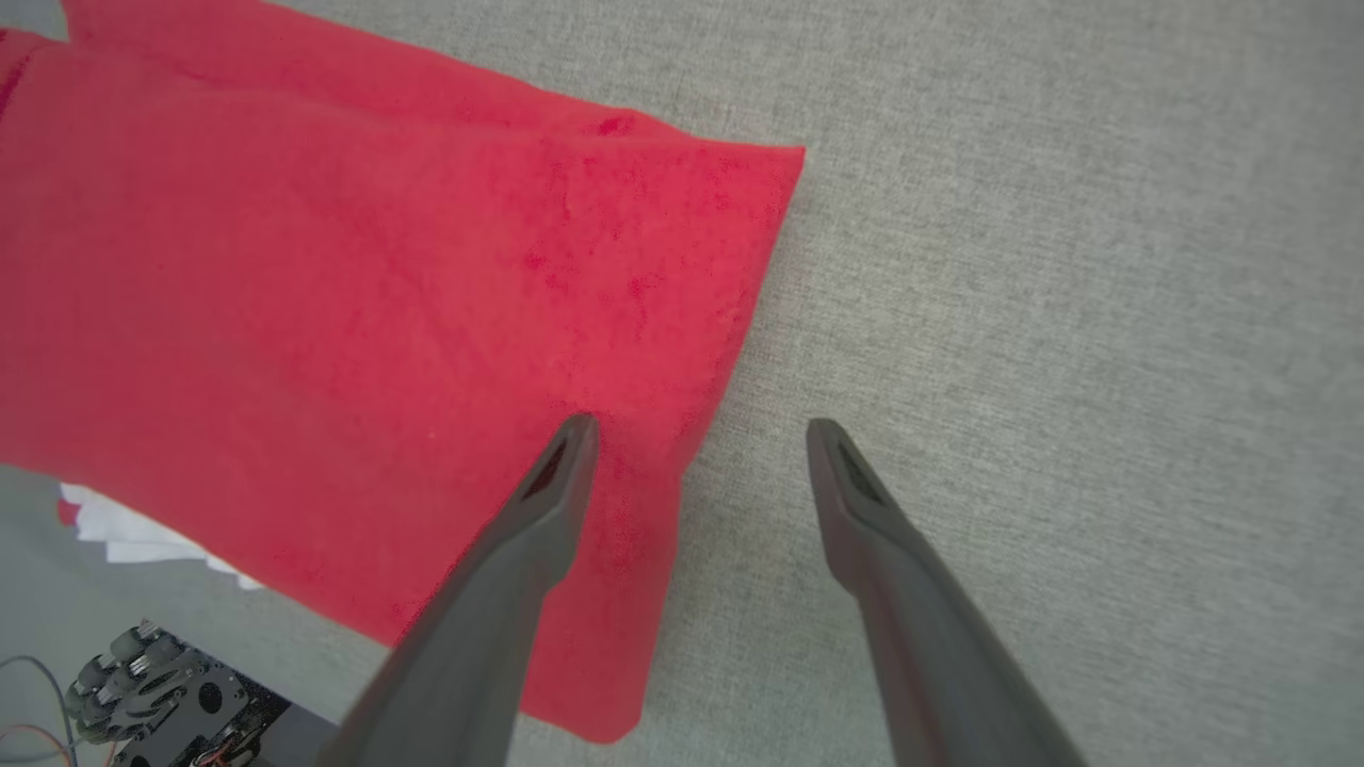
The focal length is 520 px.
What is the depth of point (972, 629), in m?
0.06
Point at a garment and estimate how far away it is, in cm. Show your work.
Location: (373, 297)
Edges: (258, 581), (416, 47)
Span in pixels = √((416 - 258)² + (581 - 47)²) = 557 px
Physical span ≈ 15.8 cm
Distance = focal length · physical span / span in pixels = 520 · 15.8 / 557 = 14.8 cm
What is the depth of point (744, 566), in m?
0.14
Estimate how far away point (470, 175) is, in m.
0.13
